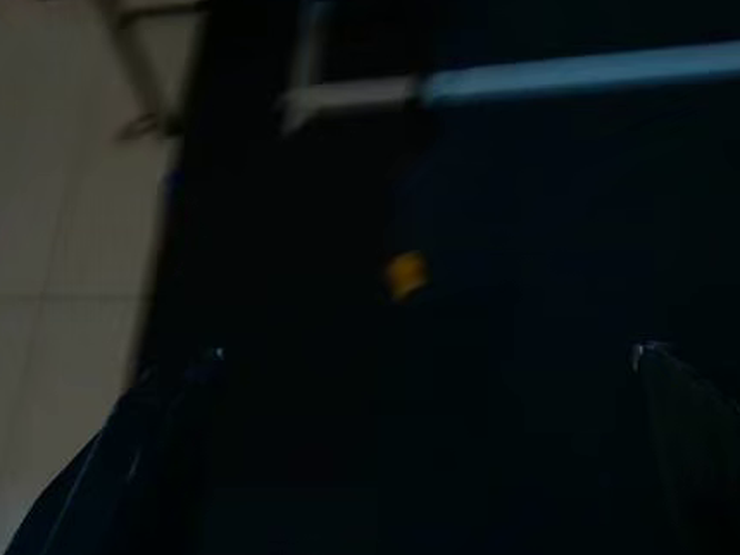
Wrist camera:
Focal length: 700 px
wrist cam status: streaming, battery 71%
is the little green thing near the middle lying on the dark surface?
it's orange-yellow, not green
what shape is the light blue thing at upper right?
It's a long, straight, narrow strip.
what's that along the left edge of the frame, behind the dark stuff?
pale tiled floor
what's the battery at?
71%
What is the direct line distance between the yellow scrap at x=404, y=273 and the spot at x=547, y=130?
approx. 244 millimeters
